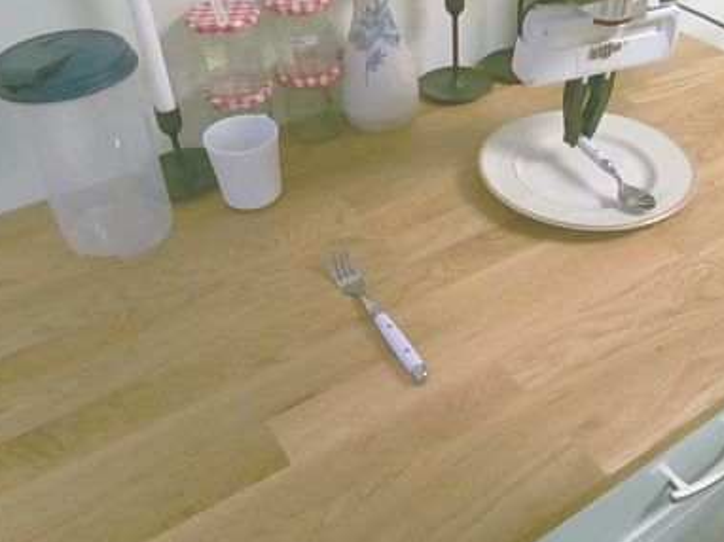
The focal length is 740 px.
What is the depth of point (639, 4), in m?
0.77
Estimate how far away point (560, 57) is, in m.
0.80
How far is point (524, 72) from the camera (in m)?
0.79
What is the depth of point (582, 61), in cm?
81.2
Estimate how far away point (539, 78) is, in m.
0.80
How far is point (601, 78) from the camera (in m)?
0.85
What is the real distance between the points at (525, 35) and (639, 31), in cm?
14.2
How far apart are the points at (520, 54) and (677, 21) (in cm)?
18.9
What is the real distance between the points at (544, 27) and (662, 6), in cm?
13.7
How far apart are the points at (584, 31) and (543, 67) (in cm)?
5.8
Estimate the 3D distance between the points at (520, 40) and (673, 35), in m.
0.19
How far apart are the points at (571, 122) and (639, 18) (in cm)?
14.4
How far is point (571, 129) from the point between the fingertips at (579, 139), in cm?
2.2
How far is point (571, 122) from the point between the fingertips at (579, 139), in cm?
3.2
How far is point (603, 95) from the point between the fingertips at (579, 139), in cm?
6.5
